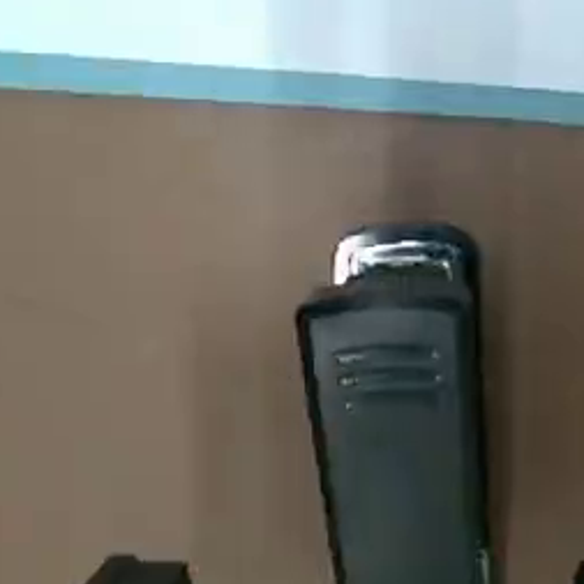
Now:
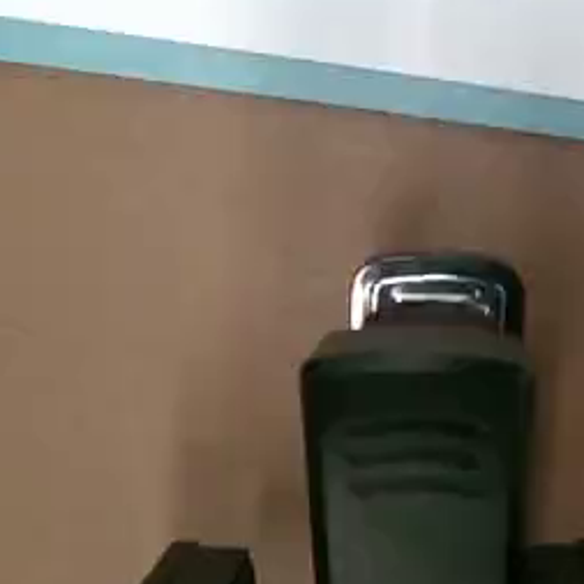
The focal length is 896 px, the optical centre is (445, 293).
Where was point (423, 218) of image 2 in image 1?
[393, 196]
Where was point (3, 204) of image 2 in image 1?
[36, 212]
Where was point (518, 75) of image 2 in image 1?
[463, 69]
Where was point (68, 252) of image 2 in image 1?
[95, 249]
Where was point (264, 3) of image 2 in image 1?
[244, 25]
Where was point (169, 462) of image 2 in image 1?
[195, 420]
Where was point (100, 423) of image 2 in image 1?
[134, 392]
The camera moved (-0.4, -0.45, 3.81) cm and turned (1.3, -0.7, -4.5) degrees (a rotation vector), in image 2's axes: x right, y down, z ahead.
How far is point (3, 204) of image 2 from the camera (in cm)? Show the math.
In image 1: (36, 212)
Lens distortion: small
Without the rotation = (36, 212) rotated by (-1.3, 0.7, 4.5) degrees = (57, 202)
Shift in x = 57 - 3 = 54 px
Pixels from centre = 57 - 445 = -388 px
Depth = (focal length * move right - pixels from centre * move ahead) / shift = (896 * (-0.4) - (-388) * 3.81) / 54 = (-358.4 - (-1478.28)) / 54 = 1119.88 / 54 = 20.7 cm
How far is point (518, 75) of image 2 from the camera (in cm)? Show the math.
In image 1: (463, 69)
Lens distortion: small
Without the rotation = (463, 69) rotated by (-1.3, 0.7, 4.5) degrees = (490, 93)
Shift in x = 490 - 518 = -28 px
Pixels from centre = 490 - 445 = 45 px
Depth = (focal length * move right - pixels from centre * move ahead) / shift = (896 * (-0.4) - 45 * 3.81) / (-28) = (-358.4 - 171.45) / (-28) = -529.85 / (-28) = 18.9 cm
